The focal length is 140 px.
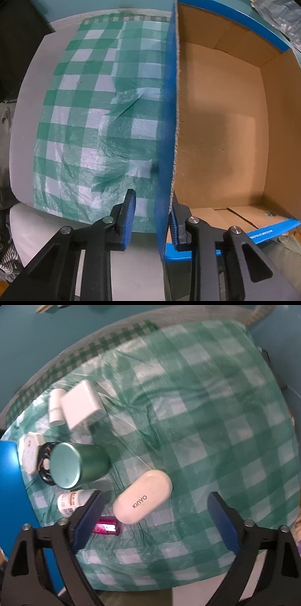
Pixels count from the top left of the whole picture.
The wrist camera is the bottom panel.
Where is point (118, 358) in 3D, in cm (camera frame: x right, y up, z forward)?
(-4.7, 13.7, 16.6)

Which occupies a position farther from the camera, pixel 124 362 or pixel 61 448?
pixel 124 362

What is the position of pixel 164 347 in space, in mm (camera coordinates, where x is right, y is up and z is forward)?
(18, 151, 157)

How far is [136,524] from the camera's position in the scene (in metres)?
0.169

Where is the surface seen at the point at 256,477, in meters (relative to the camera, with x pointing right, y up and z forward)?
(0.136, -0.029, 0.146)

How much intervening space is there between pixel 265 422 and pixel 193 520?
16.1 centimetres

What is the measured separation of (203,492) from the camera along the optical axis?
0.157m

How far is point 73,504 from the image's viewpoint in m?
0.145

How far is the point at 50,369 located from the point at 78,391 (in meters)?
0.732

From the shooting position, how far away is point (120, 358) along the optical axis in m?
0.165

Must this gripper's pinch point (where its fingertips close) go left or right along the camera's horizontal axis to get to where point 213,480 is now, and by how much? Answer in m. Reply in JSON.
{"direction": "right", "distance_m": 0.069}

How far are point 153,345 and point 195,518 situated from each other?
239mm

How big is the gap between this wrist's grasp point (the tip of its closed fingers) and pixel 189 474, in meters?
0.050

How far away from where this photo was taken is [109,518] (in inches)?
6.68

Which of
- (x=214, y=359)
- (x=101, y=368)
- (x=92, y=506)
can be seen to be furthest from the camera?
(x=101, y=368)

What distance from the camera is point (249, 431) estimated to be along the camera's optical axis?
0.146 meters

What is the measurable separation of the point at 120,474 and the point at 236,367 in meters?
0.214

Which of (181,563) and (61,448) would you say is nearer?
(61,448)

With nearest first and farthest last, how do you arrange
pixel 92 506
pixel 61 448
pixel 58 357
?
1. pixel 92 506
2. pixel 61 448
3. pixel 58 357

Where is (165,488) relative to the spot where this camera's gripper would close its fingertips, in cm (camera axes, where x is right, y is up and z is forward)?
(1.0, 0.3, 0.9)

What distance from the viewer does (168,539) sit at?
0.163 meters

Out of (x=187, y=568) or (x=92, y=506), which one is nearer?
(x=92, y=506)

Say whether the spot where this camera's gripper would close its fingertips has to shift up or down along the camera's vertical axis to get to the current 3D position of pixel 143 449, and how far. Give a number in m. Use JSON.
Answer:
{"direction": "up", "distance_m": 0.043}

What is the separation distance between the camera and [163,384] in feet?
0.523

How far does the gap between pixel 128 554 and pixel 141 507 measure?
3.92 inches

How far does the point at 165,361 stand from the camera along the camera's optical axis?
0.158 m

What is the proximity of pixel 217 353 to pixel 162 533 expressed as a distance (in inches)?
10.11
